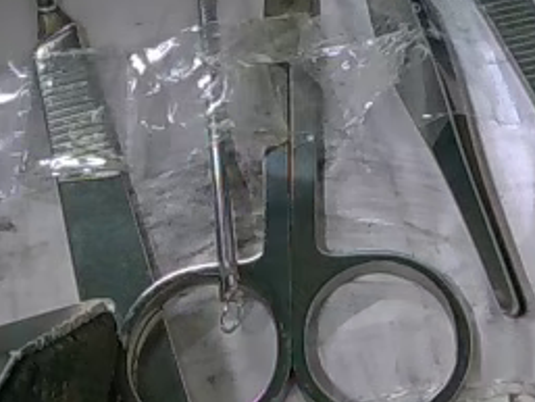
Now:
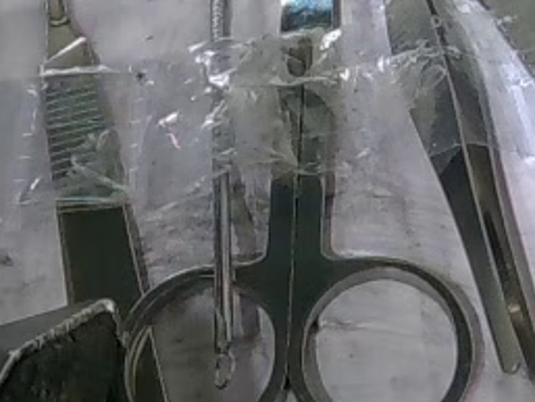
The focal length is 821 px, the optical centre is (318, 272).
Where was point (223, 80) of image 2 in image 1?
[214, 59]
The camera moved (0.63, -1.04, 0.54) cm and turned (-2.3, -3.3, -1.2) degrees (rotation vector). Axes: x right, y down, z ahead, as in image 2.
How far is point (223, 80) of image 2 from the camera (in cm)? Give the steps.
Same point in image 1: (214, 59)
Lens distortion: small
Corrected for the turn = (214, 59) rotated by (2.3, 3.3, 1.2) degrees = (266, 23)
Parallax in y = 23 − 80 = -57 px
Pixels from centre = 23 − 272 = -249 px
Depth = (focal length × move down − pixels from centre × move ahead) ÷ parallax = (821 × (-1.04) − (-249) × 0.54) ÷ (-57) = (-853.84 − (-134.46)) ÷ (-57) = -719.38 ÷ (-57) = 12.6 cm
